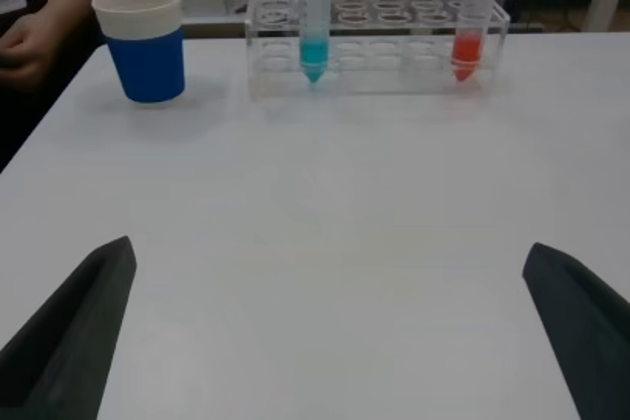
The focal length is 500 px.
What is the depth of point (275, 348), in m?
0.276
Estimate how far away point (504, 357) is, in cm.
26.9
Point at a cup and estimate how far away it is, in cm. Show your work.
Position in the image: (145, 82)
Endpoints: (110, 52), (181, 49)
Span in pixels = √((181 - 110)² + (52 - 49)²) = 71 px
Real span ≈ 6.2 cm
Depth = focal length × real span / span in pixels = 500 × 6.2 / 71 = 43.7 cm
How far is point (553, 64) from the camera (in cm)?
54.4
